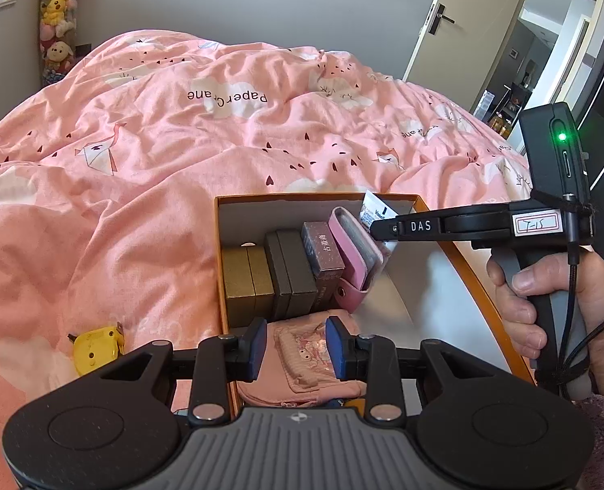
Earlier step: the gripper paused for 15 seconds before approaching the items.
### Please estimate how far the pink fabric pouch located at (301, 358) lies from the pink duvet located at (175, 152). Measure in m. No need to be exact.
Looks like 0.33 m.

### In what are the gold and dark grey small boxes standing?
An open box with an orange-brown rim

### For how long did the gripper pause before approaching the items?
15 seconds

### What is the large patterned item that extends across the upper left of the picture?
A pink duvet

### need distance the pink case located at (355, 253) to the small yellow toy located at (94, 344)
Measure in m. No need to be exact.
It comes to 0.25 m.

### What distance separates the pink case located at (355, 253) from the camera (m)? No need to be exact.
Around 0.25 m.

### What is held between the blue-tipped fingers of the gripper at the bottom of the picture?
The blue-tipped fingers are not holding anything.

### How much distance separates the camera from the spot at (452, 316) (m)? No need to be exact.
0.26 m or so.

